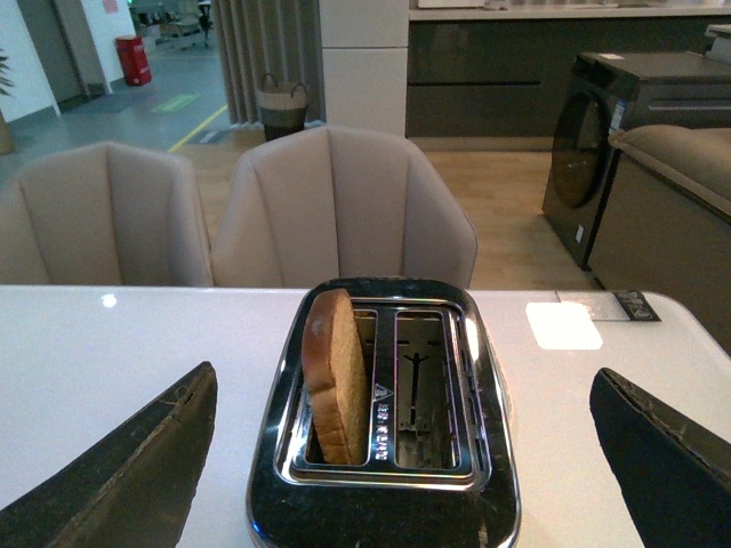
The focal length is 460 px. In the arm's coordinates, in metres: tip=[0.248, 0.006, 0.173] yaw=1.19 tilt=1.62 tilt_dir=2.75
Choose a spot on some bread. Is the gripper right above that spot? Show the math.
Bread: pixel (334, 368)
Going straight down, the gripper lands: below the picture
Offset right in the picture ≈ -0.029 m
Offset up in the picture ≈ 0.146 m
Picture right, in the arm's axes = (cos(yaw), sin(yaw)) = (cos(1.19), sin(1.19)) = (0.372, 0.928)
Picture up, in the arm's axes = (-sin(yaw), cos(yaw)) = (-0.928, 0.372)
Move = offset right * picture right + offset up * picture up = -0.029 * (0.372, 0.928) + 0.146 * (-0.928, 0.372) = (-0.146, 0.027) m
Goal = tip + move = (0.248, 0.006) + (-0.146, 0.027) = (0.102, 0.033) m
Distance to move = sqrt((-0.146)^2 + 0.027^2) = 0.148 m
Lined up (within 0.02 m)? 0.148 >= 0.02, so no
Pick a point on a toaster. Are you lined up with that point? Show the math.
Toaster: pixel (435, 484)
Going straight down, the gripper lands: below the picture
Offset right in the picture ≈ 0.027 m
Offset up in the picture ≈ 0.086 m
Picture right, in the arm's axes = (cos(yaw), sin(yaw)) = (cos(1.19), sin(1.19)) = (0.372, 0.928)
Picture up, in the arm's axes = (-sin(yaw), cos(yaw)) = (-0.928, 0.372)
Move = offset right * picture right + offset up * picture up = 0.027 * (0.372, 0.928) + 0.086 * (-0.928, 0.372) = (-0.070, 0.057) m
Goal = tip + move = (0.248, 0.006) + (-0.070, 0.057) = (0.178, 0.063) m
Distance to move = sqrt((-0.070)^2 + 0.057^2) = 0.090 m
Lined up (within 0.02 m)? 0.090 >= 0.02, so no
